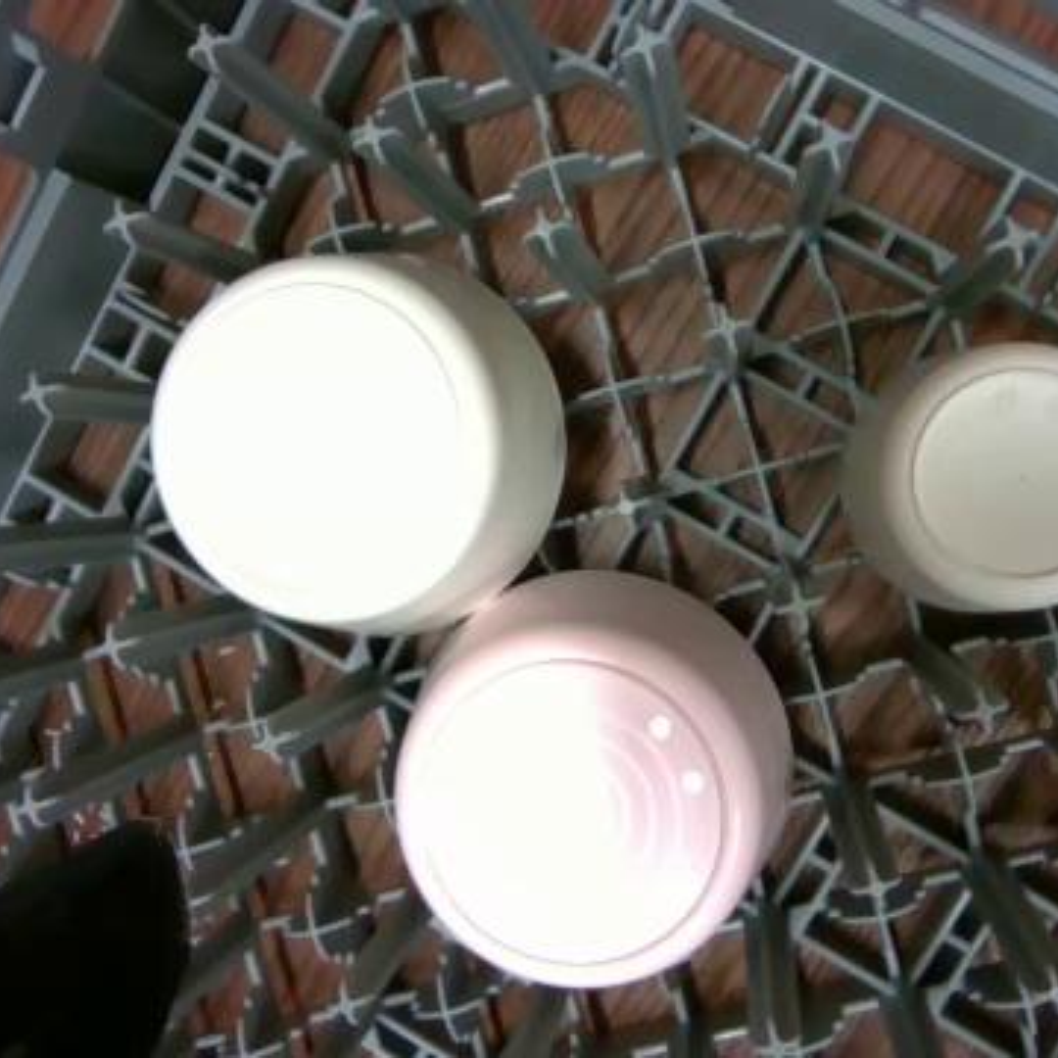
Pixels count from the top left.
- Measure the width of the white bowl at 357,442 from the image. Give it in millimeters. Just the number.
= 113
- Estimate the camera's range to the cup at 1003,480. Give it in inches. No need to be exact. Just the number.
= 8
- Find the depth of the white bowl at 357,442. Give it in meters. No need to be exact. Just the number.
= 0.25
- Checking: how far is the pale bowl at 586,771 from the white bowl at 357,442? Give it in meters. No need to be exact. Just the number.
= 0.10
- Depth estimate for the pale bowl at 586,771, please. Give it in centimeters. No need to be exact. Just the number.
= 24
